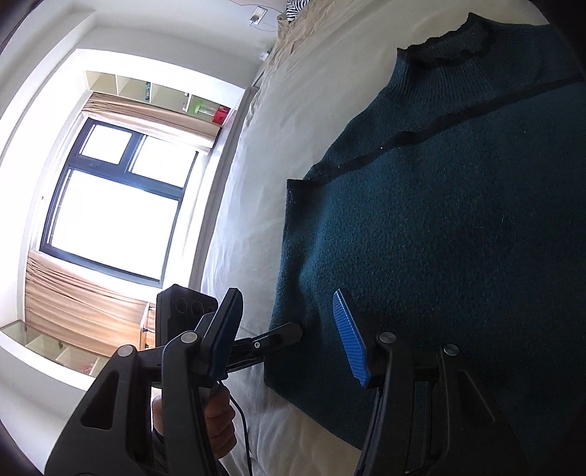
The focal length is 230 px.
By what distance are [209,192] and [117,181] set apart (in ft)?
4.893

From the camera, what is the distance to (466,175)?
10.6cm

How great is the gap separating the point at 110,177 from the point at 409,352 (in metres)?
2.782

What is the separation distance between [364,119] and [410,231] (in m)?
0.138

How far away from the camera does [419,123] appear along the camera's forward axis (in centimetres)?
14.6

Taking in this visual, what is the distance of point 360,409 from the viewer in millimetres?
120

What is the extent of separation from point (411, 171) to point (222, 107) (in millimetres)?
2347

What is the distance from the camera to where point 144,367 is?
62 millimetres

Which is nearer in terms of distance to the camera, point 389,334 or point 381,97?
point 389,334

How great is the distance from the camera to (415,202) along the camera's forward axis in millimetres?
137

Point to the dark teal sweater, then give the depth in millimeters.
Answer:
(457, 238), 106 millimeters

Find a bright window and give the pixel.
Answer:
[109, 212]

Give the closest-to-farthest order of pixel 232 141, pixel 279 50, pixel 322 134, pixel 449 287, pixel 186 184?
pixel 449 287
pixel 322 134
pixel 279 50
pixel 232 141
pixel 186 184

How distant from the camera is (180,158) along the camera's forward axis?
7.748 ft

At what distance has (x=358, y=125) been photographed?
21.1 cm

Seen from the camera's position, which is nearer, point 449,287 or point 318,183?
point 449,287

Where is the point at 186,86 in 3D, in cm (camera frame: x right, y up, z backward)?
(-92.4, 137.9, -161.2)

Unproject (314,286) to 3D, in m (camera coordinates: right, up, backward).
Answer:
(0.026, -0.047, -0.207)

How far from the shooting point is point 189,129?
2093 mm
